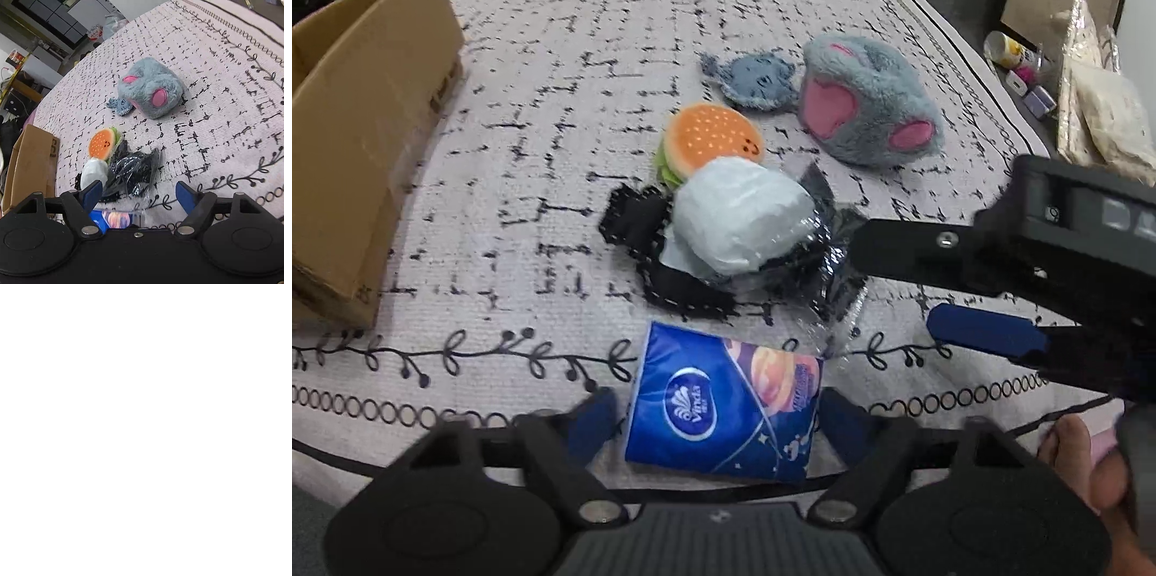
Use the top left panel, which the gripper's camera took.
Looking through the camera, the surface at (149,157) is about 19.0 cm away.
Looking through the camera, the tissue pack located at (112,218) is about 18.2 cm away.
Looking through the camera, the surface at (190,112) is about 20.8 cm away.
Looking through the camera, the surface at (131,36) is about 42.4 cm away.
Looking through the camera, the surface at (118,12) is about 130.9 cm away.
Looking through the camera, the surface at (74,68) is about 61.8 cm away.
